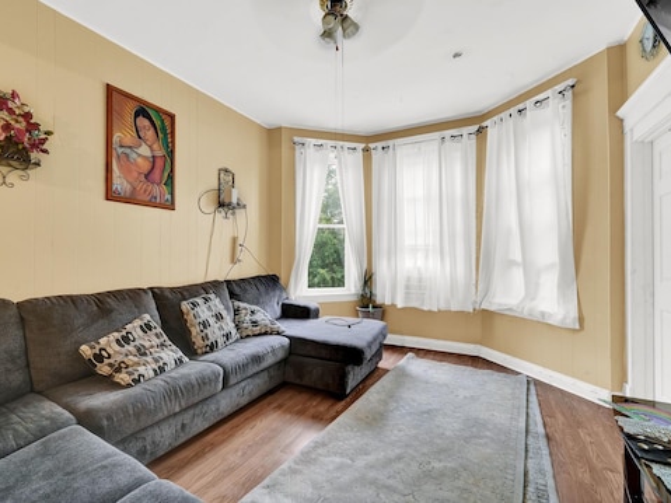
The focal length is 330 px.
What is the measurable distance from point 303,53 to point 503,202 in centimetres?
242

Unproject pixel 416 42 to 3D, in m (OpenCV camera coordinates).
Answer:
(0.58, -1.55, 2.55)

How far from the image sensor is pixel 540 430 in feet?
7.82

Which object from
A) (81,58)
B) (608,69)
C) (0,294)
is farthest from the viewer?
(608,69)

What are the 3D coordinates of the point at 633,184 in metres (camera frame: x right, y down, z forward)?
(2.14, -0.49, 2.66)

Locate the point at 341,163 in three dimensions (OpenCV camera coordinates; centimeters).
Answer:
(3, -113, 429)

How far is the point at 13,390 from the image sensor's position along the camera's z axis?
1.51 m

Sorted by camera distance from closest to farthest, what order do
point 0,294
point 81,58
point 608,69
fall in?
point 0,294 → point 81,58 → point 608,69

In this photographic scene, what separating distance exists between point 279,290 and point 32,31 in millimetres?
2889

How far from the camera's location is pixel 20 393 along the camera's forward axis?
155 centimetres

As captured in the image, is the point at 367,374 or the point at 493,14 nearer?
the point at 493,14

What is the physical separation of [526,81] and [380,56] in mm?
1526

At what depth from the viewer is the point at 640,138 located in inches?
102

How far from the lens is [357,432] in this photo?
7.18ft

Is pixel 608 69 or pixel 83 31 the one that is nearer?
pixel 83 31

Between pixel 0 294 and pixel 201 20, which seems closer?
pixel 0 294

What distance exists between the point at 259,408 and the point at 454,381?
1.76m

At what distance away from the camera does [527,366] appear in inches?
137

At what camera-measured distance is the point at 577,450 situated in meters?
2.18

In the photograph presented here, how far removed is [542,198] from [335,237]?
90.0 inches

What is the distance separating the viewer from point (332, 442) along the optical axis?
6.74 ft

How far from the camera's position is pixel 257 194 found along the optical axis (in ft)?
13.1

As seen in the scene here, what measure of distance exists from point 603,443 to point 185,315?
2916 millimetres
